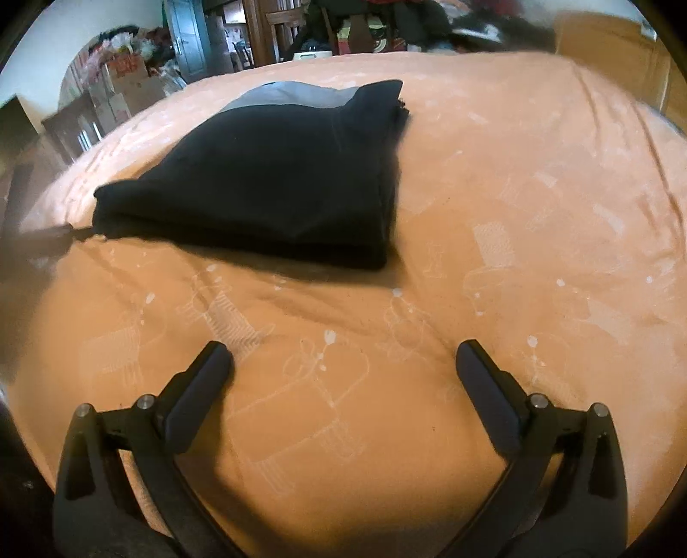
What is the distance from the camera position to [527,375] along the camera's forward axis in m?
0.10

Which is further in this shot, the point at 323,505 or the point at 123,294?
the point at 123,294

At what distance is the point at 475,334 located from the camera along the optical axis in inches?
4.76

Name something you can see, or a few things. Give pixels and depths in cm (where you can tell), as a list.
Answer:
- bedspread (515, 223): 16.3 cm
- blue door (188, 38)

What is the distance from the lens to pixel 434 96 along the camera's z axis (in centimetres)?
35.1

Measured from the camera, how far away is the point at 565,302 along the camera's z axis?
0.391ft

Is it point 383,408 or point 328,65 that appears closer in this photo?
point 383,408

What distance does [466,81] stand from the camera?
0.41 metres

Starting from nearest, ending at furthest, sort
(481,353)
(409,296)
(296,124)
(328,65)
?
(481,353) → (409,296) → (296,124) → (328,65)

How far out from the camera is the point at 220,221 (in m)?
0.16

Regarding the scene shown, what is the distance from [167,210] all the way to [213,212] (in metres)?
0.05

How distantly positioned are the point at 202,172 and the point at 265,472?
0.21 m

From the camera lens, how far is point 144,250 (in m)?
0.17

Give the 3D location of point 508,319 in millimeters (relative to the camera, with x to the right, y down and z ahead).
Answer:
(92, 22, 123)

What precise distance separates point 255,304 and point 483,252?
0.14 meters

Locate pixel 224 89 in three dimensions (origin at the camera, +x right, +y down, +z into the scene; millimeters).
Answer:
(-347, -572, 595)

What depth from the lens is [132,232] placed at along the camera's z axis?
7.23 inches

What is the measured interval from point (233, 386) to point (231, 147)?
0.652ft
